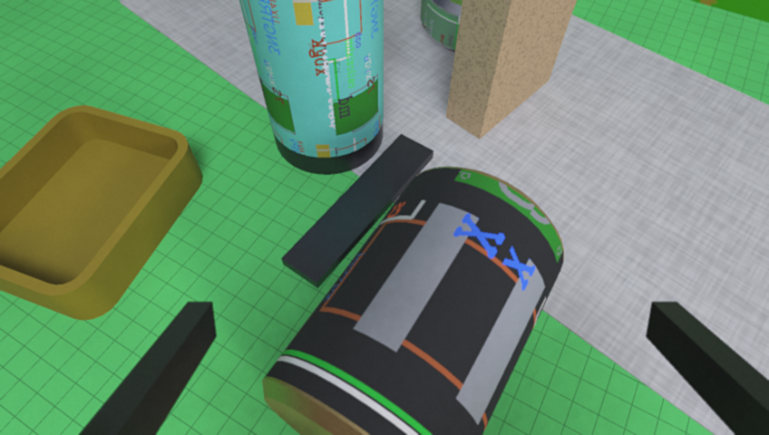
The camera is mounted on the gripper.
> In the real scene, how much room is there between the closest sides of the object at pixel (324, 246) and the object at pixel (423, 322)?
About 25 mm
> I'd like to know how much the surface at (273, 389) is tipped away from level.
About 63°
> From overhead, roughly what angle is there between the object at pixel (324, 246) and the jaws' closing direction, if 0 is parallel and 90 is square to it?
About 54°
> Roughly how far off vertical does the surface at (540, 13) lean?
About 0°
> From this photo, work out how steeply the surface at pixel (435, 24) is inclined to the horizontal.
About 90°
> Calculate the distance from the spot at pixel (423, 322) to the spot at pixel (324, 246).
About 104 mm
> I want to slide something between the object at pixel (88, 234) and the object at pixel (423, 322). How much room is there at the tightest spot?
About 99 mm
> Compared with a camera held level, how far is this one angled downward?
About 56°
